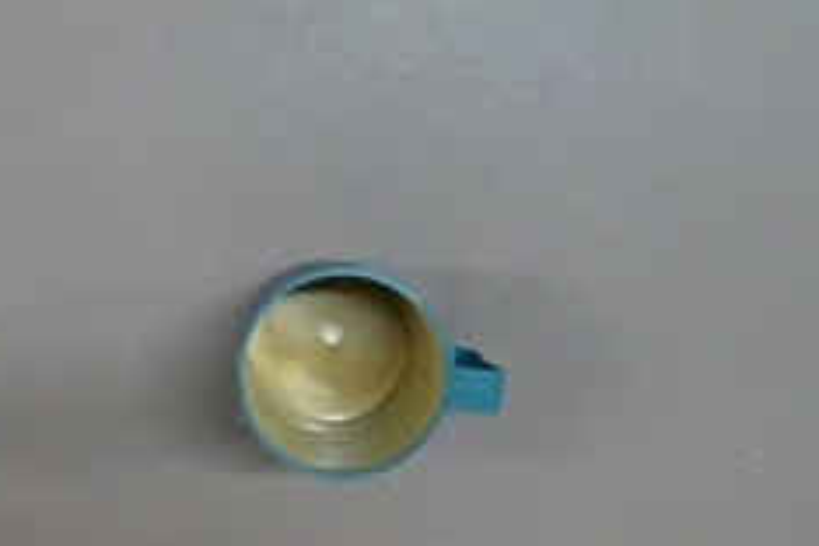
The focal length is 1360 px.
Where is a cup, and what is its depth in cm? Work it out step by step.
Location: (348, 369)
Edge pixels: (260, 296), (422, 445)
Apparent size = √((422 - 260)² + (445 - 296)²) = 220 px
Actual size ≈ 9.6 cm
Depth = focal length × actual size / apparent size = 1360 × 9.6 / 220 = 59.3 cm
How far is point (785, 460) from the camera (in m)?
0.614
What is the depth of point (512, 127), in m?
0.588
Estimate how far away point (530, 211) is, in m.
0.595
